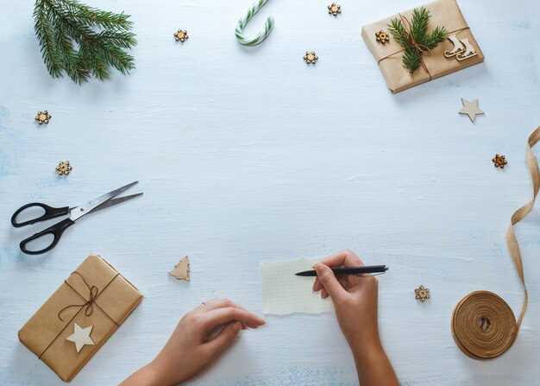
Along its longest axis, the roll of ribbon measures 35.8cm.
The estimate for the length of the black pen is 13.3cm.
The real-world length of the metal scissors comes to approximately 20.5cm.
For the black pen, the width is 1.0cm.
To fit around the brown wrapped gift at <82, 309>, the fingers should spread 10.6cm.
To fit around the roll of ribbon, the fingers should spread 8.7cm.
